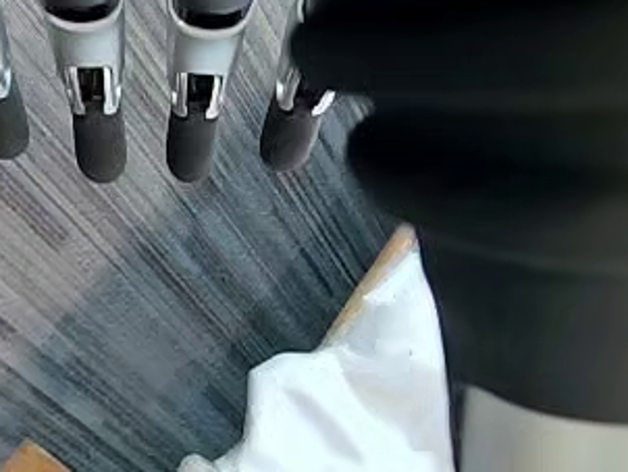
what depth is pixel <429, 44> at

7.1cm

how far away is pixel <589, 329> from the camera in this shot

7.8cm

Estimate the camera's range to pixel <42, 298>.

65.4cm

